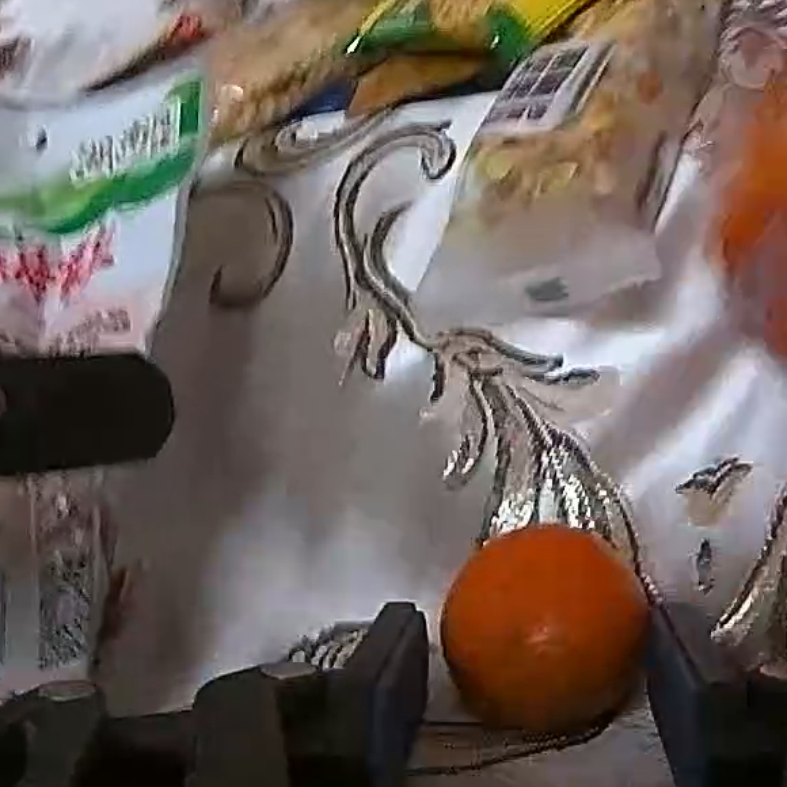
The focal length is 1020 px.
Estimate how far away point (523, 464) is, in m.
0.182
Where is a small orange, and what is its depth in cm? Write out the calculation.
Position in the image: (544, 627)
Edges: (545, 524), (545, 736)
Apparent span = 736 − 524 = 212 px
Real span ≈ 2.9 cm
Distance = focal length × real span ÷ apparent span = 1020 × 2.9 ÷ 212 = 14.0 cm
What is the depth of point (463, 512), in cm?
18.0
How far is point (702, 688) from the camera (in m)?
0.103
